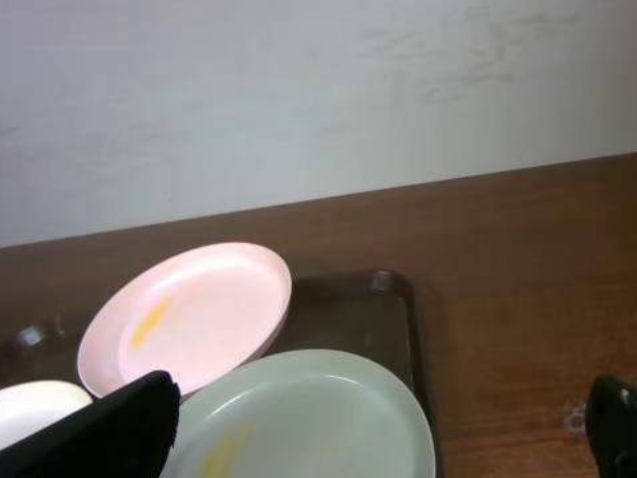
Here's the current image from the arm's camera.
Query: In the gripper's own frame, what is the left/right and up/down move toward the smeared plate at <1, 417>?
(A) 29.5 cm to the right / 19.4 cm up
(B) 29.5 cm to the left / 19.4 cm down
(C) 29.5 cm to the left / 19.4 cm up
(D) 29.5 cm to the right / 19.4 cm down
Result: B
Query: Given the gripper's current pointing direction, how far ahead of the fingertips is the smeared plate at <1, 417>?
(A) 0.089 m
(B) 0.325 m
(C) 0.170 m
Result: C
